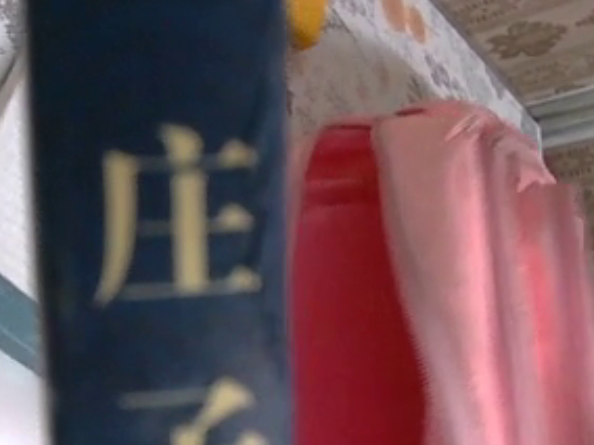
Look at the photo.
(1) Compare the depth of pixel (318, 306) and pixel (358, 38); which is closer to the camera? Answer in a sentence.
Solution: Between pixel (358, 38) and pixel (318, 306), the nearer to the camera turns out to be pixel (318, 306).
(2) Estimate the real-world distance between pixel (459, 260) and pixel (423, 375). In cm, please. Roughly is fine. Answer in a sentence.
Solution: A straight line from pixel (459, 260) to pixel (423, 375) would be 4 centimeters long.
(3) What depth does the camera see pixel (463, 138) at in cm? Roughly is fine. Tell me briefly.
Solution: The image puts pixel (463, 138) at a depth of 31 centimeters.
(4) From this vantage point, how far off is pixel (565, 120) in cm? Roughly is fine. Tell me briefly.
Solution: The distance from the camera to pixel (565, 120) is 92 centimeters.
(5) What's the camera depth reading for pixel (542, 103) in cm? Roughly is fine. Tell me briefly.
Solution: In camera coordinates, pixel (542, 103) has a depth of 93 centimeters.
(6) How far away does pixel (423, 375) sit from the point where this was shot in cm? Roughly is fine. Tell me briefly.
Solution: Looking through the camera, pixel (423, 375) is about 27 centimeters away.
